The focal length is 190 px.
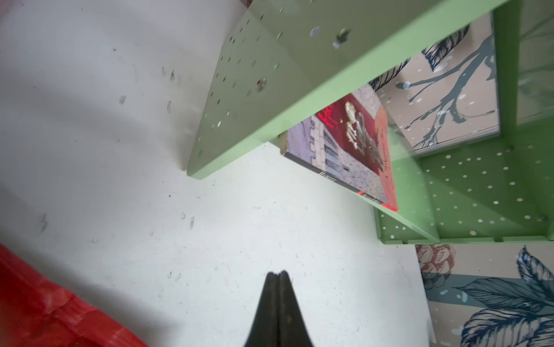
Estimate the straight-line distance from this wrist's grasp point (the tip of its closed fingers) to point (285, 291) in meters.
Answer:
0.018

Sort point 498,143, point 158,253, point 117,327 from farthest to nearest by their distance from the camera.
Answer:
point 498,143 > point 158,253 > point 117,327

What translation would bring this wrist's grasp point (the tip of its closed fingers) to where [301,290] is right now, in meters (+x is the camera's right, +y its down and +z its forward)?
(0.036, 0.107, 0.177)

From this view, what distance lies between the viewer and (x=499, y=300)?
0.577 m

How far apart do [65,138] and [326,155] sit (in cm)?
19.7

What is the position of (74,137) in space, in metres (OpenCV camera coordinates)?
(-0.156, -0.023, 0.150)

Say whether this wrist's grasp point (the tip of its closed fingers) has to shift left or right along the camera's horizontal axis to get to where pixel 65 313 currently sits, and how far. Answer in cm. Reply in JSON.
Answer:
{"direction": "left", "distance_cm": 12.3}

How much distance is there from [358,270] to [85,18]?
1.674 ft

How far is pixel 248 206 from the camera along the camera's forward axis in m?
0.247

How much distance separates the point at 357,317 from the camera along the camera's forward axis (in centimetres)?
34.8

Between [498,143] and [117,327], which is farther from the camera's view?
[498,143]

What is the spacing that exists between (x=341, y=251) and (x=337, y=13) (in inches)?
14.08

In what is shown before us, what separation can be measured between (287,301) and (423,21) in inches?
3.95

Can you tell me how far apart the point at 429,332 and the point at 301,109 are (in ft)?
2.764

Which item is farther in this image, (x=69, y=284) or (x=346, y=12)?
(x=69, y=284)

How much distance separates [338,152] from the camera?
162 mm

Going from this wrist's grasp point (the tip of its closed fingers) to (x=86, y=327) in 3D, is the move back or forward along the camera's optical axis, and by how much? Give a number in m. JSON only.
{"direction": "forward", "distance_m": 0.022}

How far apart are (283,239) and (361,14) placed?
0.813 ft

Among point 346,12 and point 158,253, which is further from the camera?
point 158,253

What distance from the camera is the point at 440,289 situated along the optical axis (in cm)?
67.9

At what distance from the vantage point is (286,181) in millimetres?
310

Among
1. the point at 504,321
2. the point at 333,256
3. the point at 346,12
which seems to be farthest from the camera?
the point at 504,321

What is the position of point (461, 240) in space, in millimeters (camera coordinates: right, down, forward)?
(369, 132, 385)

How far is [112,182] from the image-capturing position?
0.159 m

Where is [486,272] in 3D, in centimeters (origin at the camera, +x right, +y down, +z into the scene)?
(66.3, 30.3, 60.9)

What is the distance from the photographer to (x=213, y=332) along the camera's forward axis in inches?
7.21

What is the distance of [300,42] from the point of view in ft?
0.364
